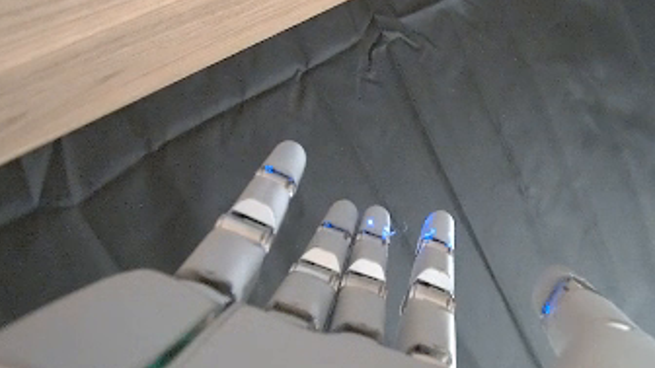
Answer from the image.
- Tell me the distance from the viewpoint to pixel (546, 71).
- 59.8 centimetres
- Between pixel (88, 217) and pixel (47, 86), what's closest to the camera?
- Pixel (47, 86)
- Estimate how far from the lens pixel (429, 63) is.
- 56.9 centimetres
- From where this photo was taken, how far away is pixel (486, 213)?
- 56.3 centimetres
- Let me know the depth of pixel (88, 242).
- 50.2 centimetres
- From the viewpoint of this shot, is pixel (609, 265) under 90 centimetres away?
- Yes
- how far apart pixel (429, 63) and pixel (88, 217)
- 43.0 centimetres
